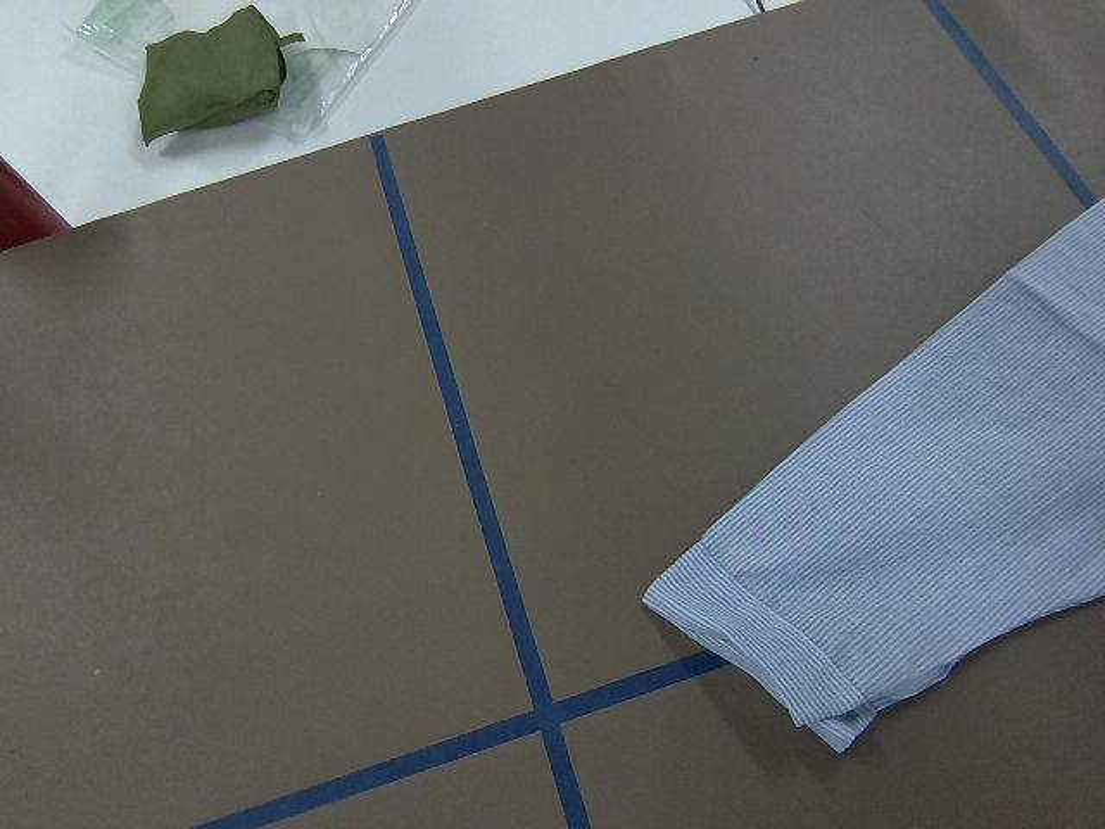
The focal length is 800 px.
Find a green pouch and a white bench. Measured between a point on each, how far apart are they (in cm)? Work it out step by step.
Green pouch: pixel (209, 71), depth ≈ 68.3 cm
White bench: pixel (104, 156), depth ≈ 69.9 cm
Difference in the image plane ≈ 11.9 cm
Depth difference = 69.9 − 68.3 = 1.6 cm
Total distance = √(difference in the image plane² + depth difference²) = √(11.9² + 1.6²) = 12.0 cm
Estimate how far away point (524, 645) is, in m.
0.407
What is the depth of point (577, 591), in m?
0.416
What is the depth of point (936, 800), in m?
0.362
